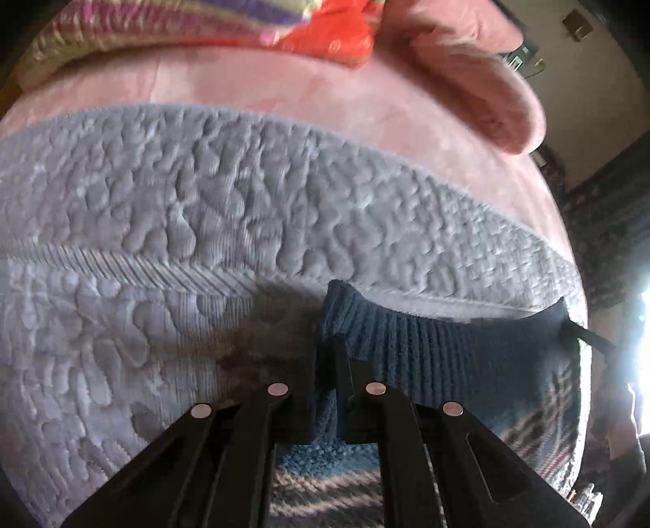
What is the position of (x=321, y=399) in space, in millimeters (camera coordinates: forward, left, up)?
(112, 2, -61)

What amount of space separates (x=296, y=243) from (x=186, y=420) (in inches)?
4.77

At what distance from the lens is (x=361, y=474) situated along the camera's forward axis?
0.414 feet

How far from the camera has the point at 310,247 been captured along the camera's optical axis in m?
0.16

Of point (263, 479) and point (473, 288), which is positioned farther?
point (473, 288)

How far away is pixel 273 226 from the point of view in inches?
6.10

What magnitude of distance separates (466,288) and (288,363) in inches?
7.16

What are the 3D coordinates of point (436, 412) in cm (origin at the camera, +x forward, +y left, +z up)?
(6.9, -3.7, -4.6)

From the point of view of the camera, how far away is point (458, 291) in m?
0.21

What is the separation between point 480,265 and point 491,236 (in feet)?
0.20

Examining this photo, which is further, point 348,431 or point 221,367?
point 221,367

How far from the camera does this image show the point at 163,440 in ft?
0.17

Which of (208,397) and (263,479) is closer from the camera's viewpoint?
(263,479)

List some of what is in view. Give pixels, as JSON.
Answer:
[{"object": "grey quilted cover", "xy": [202, 195]}, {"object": "dark blue knit sweater", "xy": [427, 345]}, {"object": "pink blanket", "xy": [325, 94]}, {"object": "pink pillow", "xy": [487, 73]}]

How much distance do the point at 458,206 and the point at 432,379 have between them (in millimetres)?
195

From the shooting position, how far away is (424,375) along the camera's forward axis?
152mm

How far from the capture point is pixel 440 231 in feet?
0.73

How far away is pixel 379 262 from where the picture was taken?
0.18 meters
